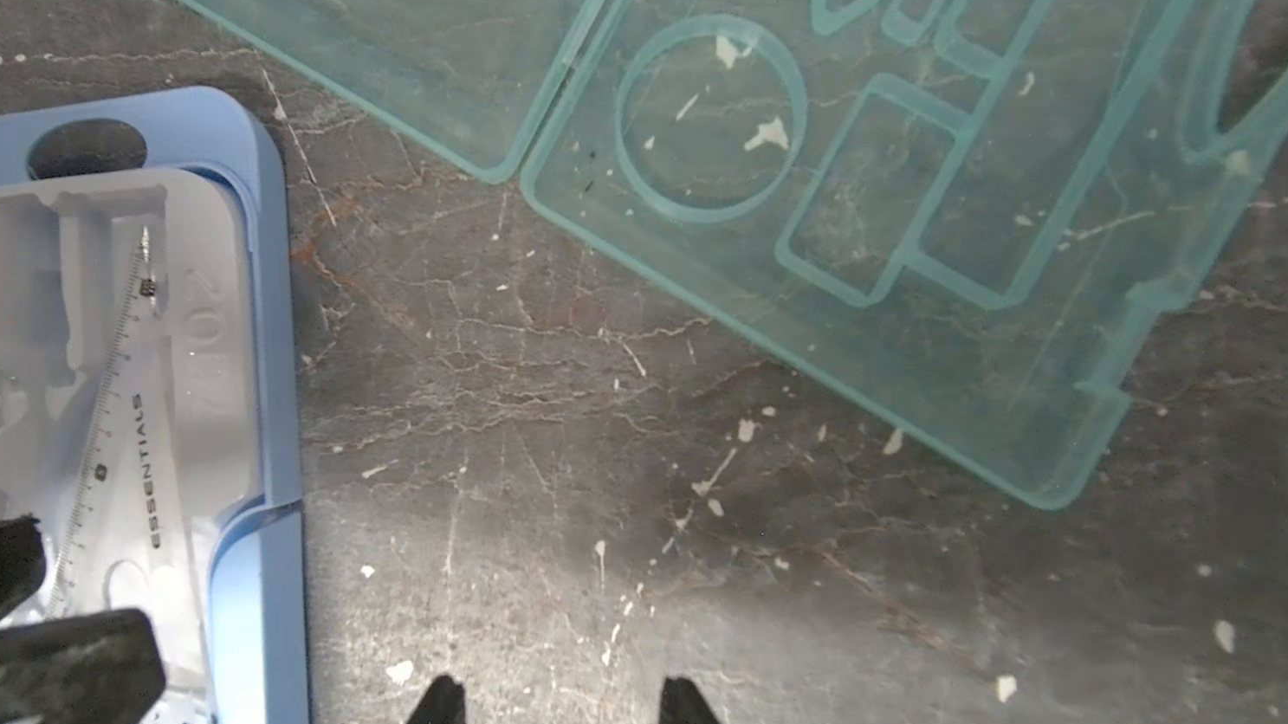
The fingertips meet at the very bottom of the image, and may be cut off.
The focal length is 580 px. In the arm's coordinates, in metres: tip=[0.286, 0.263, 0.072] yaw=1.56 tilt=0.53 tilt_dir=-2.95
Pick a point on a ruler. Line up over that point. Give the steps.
Ruler: at (123, 548)
Spot straight below the gripper: (600, 589)
Error right in the picture ≈ -0.124 m
Error up in the picture ≈ 0.010 m
Picture right, in the arm's axes = (cos(yaw), sin(yaw)) = (cos(1.56), sin(1.56)) = (0.011, 1.000)
Picture up, in the arm's axes = (-sin(yaw), cos(yaw)) = (-1.000, 0.011)
Move = error right * picture right + error up * picture up = -0.124 * (0.011, 1.000) + 0.010 * (-1.000, 0.011) = (-0.011, -0.124) m
Goal = tip + move = (0.286, 0.263) + (-0.011, -0.124) = (0.275, 0.139) m
Length of the move = sqrt((-0.011)^2 + (-0.124)^2) = 0.124 m
Lined up before the move (within 0.02 m)? 0.124 >= 0.02, so no
